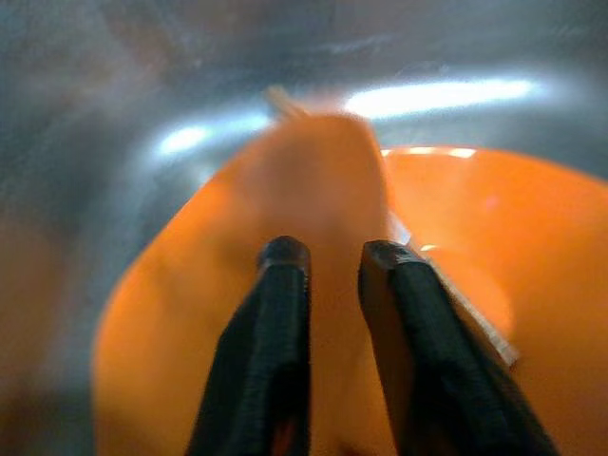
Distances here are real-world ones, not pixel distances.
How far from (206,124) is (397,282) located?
0.292 metres

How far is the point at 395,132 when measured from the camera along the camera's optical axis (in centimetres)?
30.3

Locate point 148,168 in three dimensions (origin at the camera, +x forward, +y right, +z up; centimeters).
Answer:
(32.6, -13.4, 4.6)

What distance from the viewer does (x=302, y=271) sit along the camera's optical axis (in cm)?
8.0

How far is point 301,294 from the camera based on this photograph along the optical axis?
0.071m

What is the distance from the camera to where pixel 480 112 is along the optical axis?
0.295 meters

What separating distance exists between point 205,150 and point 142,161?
0.055 m

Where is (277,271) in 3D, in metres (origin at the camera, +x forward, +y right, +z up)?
(0.078, -0.005, -0.010)

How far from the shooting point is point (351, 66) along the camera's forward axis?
300 mm

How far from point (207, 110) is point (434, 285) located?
0.969ft

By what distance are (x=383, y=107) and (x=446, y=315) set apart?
10.63 inches

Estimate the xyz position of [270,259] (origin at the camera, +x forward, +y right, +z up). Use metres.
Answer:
(0.085, -0.008, -0.008)

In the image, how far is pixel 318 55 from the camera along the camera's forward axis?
0.295 m

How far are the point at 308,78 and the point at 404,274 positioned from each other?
26.6 cm

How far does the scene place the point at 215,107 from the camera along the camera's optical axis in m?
0.324

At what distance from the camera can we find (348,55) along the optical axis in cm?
29.5

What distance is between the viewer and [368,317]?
9.0cm
